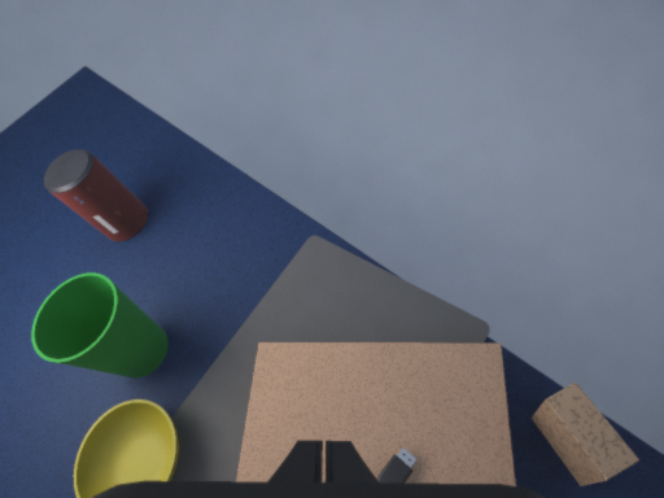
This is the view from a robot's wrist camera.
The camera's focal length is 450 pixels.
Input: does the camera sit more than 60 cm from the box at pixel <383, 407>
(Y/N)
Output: N
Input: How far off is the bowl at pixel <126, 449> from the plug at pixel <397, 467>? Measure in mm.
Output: about 287 mm
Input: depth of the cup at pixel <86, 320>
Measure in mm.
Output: about 497 mm
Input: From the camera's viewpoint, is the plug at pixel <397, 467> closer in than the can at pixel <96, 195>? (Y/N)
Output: Y
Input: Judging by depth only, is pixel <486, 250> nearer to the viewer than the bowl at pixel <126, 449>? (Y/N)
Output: N
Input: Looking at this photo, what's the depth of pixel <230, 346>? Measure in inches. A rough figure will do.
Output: about 20 in
